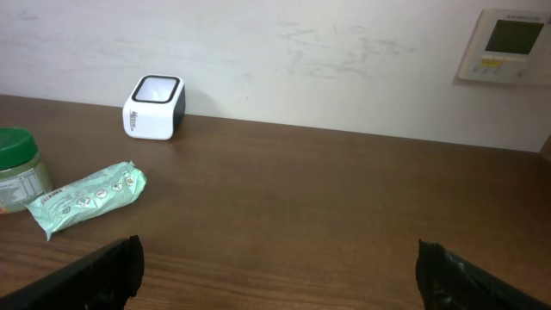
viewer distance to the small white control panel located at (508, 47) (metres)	0.528
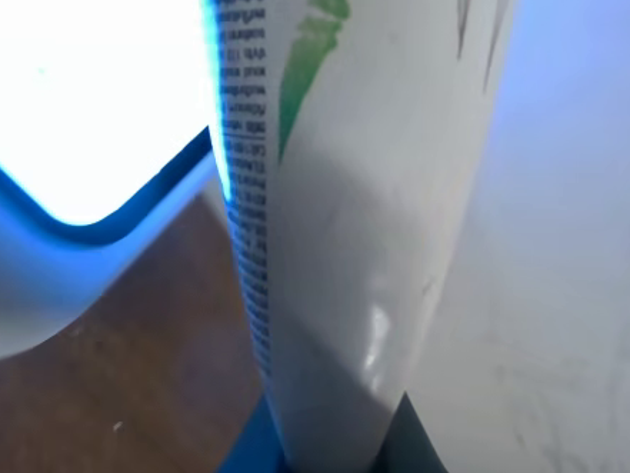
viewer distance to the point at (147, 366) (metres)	0.204
